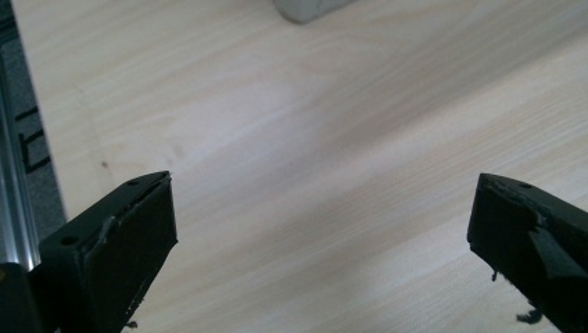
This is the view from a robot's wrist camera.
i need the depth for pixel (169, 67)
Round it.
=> Around 0.21 m
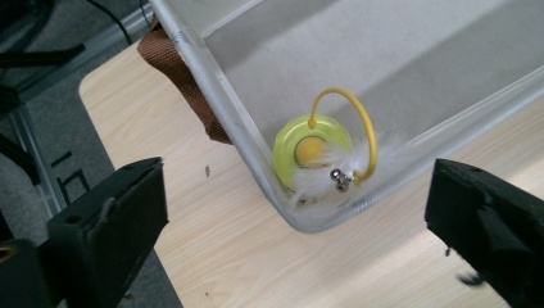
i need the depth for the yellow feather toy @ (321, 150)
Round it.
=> Around 0.27 m
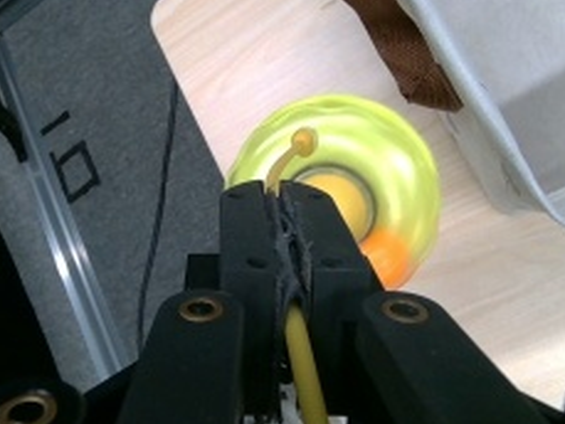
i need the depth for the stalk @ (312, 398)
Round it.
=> Around 0.08 m
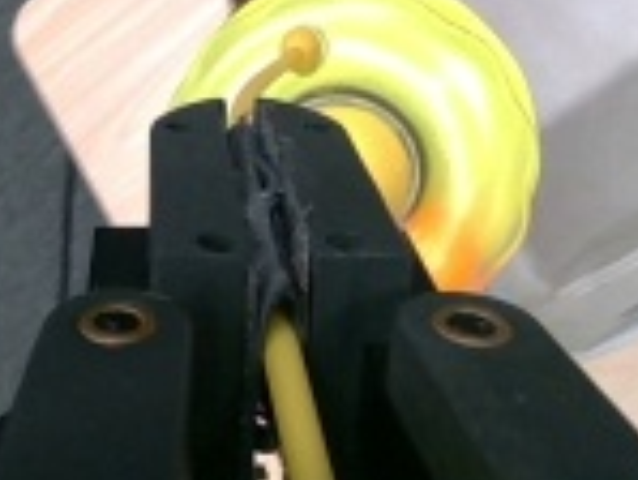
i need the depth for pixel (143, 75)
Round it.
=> Around 0.56 m
